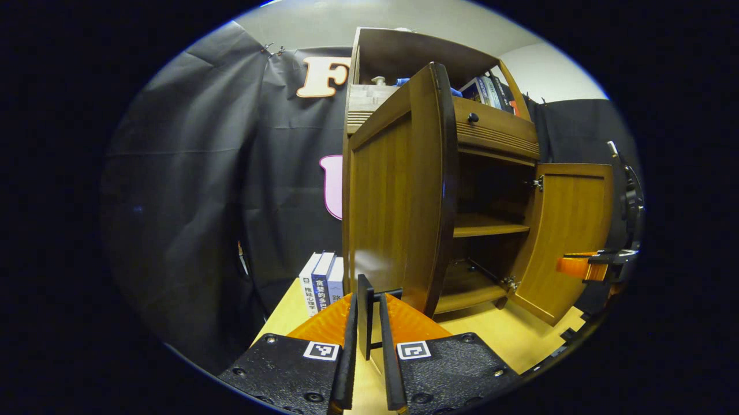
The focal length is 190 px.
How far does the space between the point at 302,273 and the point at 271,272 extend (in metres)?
0.378

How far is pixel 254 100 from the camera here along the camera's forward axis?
1.546 feet

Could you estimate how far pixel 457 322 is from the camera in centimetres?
47.9

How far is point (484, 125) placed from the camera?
332mm

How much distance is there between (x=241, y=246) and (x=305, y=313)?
367 mm

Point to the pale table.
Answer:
(508, 334)

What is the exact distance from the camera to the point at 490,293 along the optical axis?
0.492 metres

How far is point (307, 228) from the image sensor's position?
75.7 cm

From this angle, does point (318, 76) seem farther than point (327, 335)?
Yes

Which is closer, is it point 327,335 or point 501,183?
point 327,335

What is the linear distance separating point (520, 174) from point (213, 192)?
913mm

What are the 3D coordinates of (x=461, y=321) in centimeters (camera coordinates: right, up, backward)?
(32.0, -44.1, -47.6)

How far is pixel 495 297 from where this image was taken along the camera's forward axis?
1.514 feet

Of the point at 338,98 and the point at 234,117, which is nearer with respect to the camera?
the point at 234,117

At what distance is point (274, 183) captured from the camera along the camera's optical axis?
2.167 ft

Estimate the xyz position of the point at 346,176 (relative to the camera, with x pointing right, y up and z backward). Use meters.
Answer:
(-0.045, 0.077, -0.357)

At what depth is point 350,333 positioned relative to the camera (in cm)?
7.9

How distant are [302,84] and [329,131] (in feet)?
1.059
